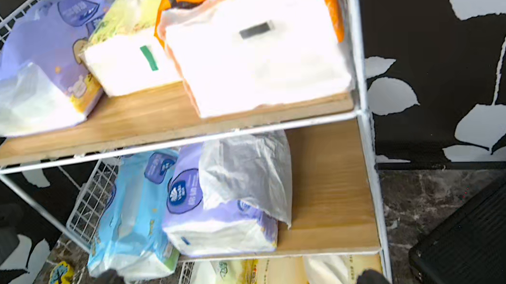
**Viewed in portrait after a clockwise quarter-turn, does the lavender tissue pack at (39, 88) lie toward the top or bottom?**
Top.

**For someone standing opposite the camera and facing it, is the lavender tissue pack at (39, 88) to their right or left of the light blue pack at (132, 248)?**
Right.

